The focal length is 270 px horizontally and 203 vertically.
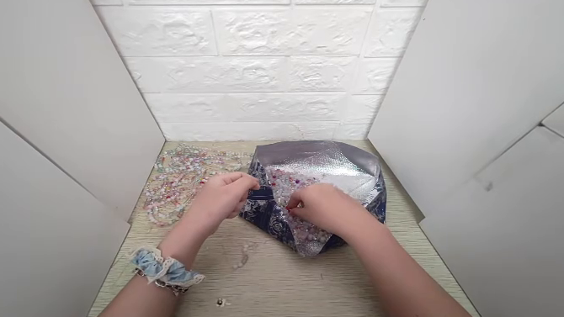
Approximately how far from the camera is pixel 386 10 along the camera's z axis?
0.33m

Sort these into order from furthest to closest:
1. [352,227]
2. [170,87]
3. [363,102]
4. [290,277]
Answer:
[363,102] > [170,87] > [290,277] > [352,227]

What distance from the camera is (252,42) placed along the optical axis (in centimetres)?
35.6

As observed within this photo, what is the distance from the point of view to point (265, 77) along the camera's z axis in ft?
1.32

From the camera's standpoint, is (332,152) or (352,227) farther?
(332,152)

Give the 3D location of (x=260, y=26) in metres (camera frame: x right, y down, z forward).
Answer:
(-0.028, -0.222, 0.339)

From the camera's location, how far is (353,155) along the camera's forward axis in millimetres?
433

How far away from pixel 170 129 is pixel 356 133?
34.9cm

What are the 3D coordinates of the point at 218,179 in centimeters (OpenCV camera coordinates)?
(-7.4, 3.3, 30.6)

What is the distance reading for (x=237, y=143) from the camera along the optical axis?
514 mm

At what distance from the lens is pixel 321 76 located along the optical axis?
40.7 centimetres

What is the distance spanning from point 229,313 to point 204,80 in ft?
1.31

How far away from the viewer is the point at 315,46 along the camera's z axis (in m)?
0.36

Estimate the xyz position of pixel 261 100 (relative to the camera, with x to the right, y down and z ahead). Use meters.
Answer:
(-0.033, -0.127, 0.440)

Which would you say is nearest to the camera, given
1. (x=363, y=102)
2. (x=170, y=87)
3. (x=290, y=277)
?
(x=290, y=277)

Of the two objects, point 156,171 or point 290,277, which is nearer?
point 290,277

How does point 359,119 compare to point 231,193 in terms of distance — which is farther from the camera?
point 359,119

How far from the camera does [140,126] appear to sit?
1.353ft

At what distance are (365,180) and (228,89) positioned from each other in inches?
11.46

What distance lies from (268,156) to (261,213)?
0.15 metres

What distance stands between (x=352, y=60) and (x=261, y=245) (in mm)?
360

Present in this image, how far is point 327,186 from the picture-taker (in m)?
0.33

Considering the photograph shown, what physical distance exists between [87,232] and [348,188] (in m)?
0.36
